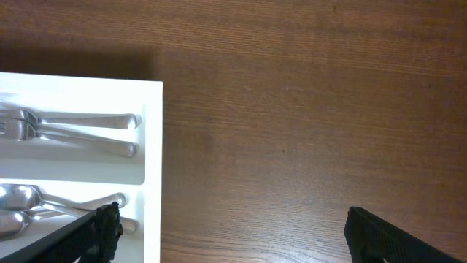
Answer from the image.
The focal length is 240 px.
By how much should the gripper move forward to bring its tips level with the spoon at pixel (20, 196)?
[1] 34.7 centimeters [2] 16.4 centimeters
2
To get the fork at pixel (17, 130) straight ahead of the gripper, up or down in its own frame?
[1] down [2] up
1
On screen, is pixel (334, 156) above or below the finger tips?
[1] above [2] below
1
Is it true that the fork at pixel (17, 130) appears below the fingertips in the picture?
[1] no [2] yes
1
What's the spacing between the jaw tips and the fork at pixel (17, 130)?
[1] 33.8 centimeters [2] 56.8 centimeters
1
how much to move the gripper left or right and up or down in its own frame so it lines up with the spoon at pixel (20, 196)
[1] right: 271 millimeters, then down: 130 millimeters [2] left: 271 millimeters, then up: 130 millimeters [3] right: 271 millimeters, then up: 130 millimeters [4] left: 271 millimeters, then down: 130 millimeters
4
